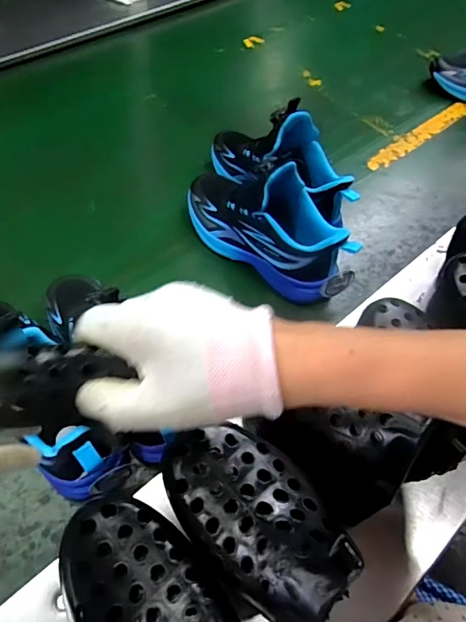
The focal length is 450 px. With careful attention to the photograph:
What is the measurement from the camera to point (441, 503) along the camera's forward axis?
18.59 inches

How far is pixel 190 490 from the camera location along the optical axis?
11.72 inches

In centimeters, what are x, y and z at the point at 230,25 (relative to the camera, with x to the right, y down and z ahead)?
(-0.6, -65.4, 103.8)

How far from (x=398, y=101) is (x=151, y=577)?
94.0 cm

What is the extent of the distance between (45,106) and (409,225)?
0.697 m

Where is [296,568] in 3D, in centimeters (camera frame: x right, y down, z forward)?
(3.6, 14.5, 25.6)

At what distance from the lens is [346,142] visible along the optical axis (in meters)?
0.836

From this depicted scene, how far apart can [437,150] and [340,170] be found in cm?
23.6

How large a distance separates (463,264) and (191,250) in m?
0.361

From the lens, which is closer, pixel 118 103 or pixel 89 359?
pixel 89 359

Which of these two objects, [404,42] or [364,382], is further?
[404,42]

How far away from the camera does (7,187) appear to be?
2.489 feet

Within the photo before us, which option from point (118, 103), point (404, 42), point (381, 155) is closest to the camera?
point (381, 155)

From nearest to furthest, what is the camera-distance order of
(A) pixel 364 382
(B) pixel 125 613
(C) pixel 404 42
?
(A) pixel 364 382 < (B) pixel 125 613 < (C) pixel 404 42

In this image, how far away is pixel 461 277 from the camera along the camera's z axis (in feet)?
1.495

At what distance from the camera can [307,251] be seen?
0.540 m

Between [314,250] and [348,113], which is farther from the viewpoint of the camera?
[348,113]

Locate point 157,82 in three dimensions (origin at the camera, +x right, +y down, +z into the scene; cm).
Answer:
(-16.9, -51.2, 101.5)

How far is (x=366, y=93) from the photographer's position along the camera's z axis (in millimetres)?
930

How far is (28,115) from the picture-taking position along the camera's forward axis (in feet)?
2.761

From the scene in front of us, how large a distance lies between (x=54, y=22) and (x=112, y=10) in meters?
0.127

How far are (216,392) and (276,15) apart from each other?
116.3cm

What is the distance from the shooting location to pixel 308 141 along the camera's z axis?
2.075ft
